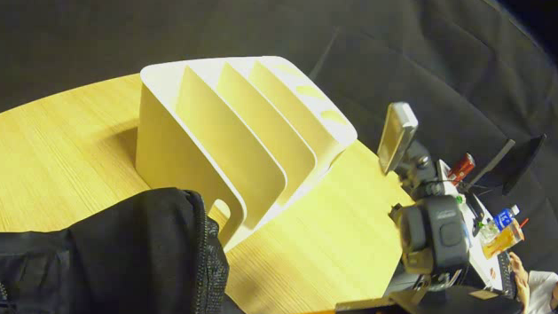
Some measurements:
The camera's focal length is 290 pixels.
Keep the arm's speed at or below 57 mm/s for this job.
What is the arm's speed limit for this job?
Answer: 57 mm/s
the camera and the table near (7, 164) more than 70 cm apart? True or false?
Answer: false
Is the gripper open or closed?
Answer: Can't tell from this view
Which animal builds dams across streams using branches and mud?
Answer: The beaver
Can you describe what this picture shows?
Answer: A white divided organizer stands on a round light wood table next to a black fabric item with a zipper, with robot equipment and a cluttered table off to the right.
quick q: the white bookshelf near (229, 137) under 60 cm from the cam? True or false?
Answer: true
